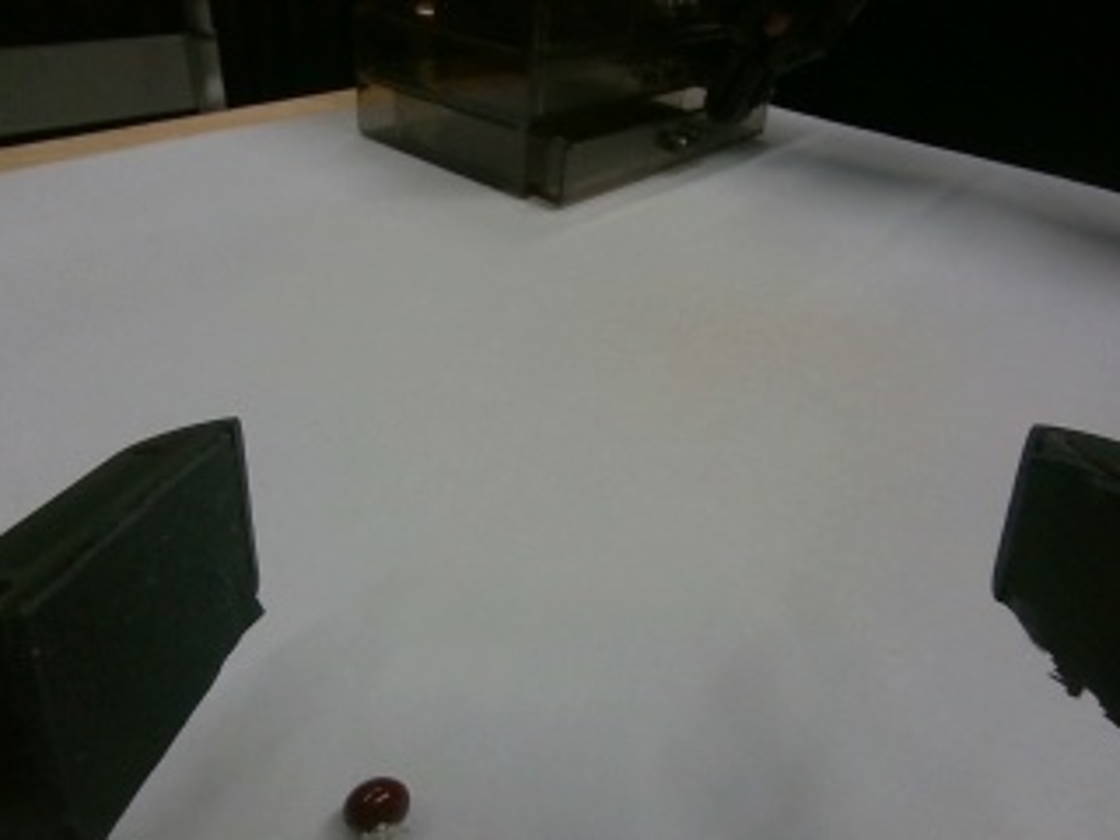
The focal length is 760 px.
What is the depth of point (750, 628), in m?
0.184
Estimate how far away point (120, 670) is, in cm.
6.5
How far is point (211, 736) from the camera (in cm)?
14.9
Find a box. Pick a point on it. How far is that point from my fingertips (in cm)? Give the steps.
Where the fingertips would meet: at (618, 471), depth ≈ 11.4 cm
Box: at (565, 106), depth ≈ 38.9 cm
Forward = object depth - fingertip depth = 38.9 - 11.4 = 27.5 cm
Right of the fingertips ≈ -0.4 cm
Down from the fingertips ≈ -16.9 cm
Total distance = √(forward² + right² + down²) = √(27.5² + (-0.4)² + (-16.9)²) = 32.3 cm
